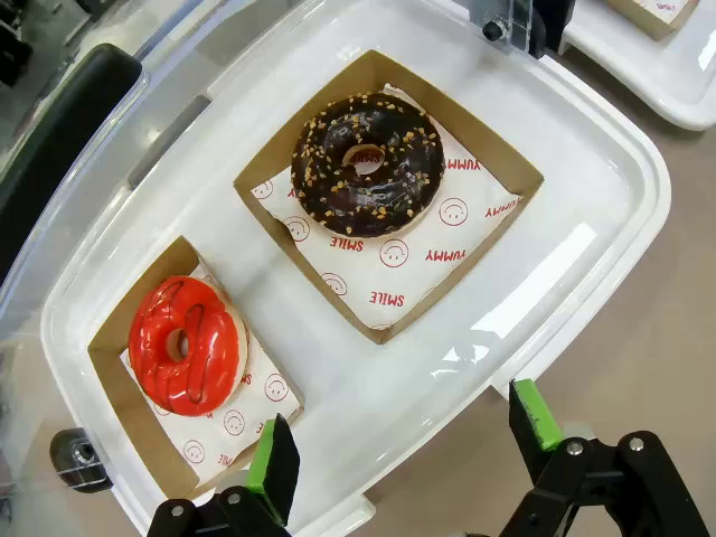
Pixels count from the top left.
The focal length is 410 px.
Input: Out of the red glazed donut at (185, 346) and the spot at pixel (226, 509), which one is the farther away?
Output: The red glazed donut at (185, 346).
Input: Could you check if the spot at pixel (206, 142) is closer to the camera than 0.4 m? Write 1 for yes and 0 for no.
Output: 1
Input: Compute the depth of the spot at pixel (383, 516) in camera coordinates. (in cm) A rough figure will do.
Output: 23 cm.
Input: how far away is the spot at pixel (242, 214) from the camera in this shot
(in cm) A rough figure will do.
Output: 27 cm.
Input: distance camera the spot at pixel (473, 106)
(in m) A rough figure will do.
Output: 0.24 m.
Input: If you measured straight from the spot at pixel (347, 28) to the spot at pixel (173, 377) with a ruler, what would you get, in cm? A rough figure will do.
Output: 28 cm.
